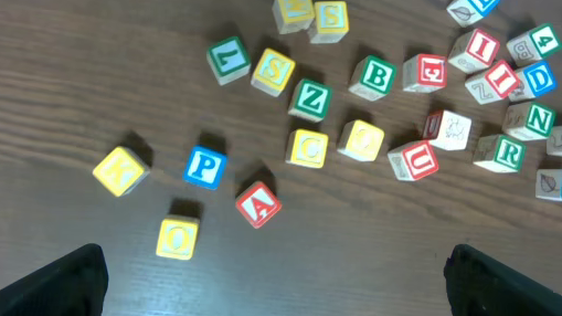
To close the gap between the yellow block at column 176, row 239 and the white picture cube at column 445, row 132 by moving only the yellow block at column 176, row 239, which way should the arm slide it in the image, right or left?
right
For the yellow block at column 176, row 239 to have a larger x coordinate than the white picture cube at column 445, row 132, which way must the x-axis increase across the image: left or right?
left
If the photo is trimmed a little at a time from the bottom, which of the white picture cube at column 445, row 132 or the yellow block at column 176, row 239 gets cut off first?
the yellow block
